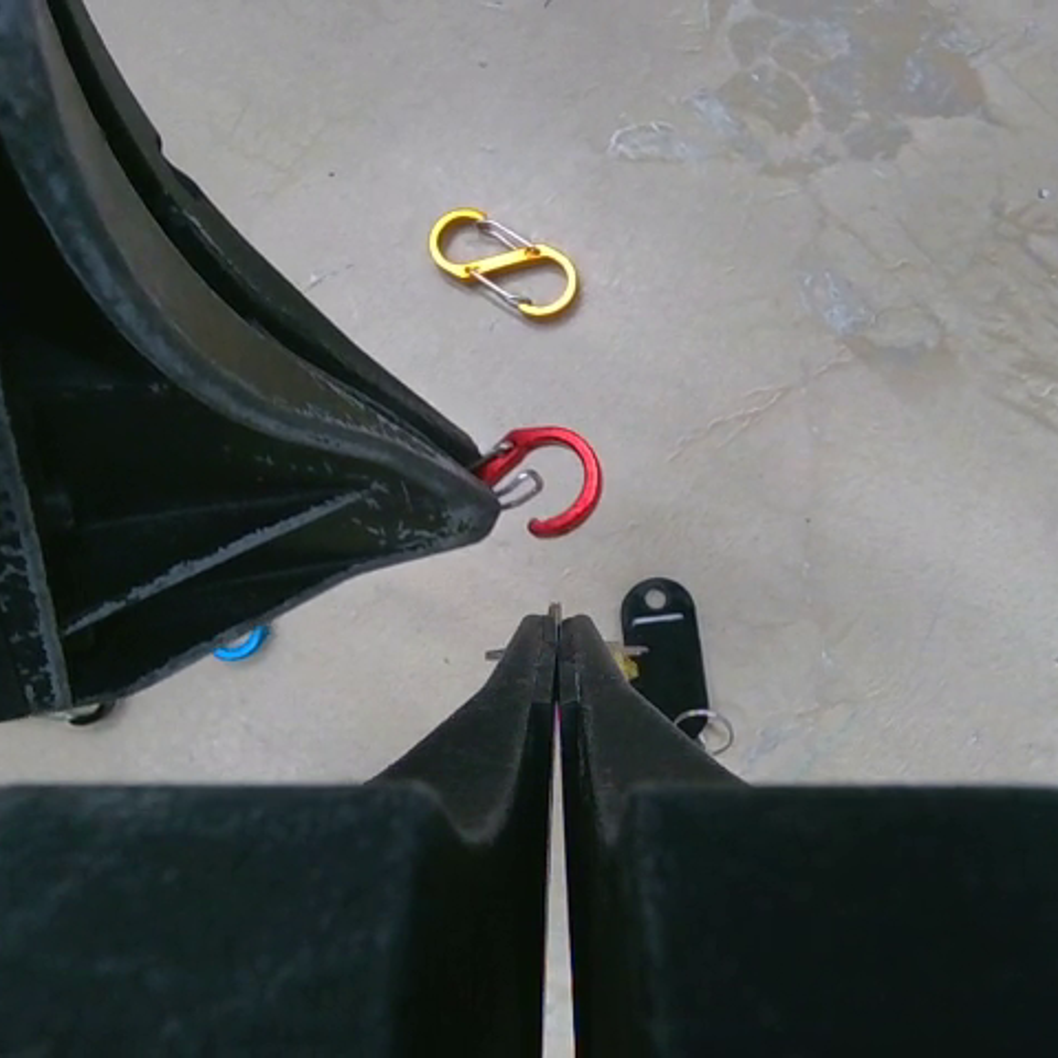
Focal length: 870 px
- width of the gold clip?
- 0.020 m
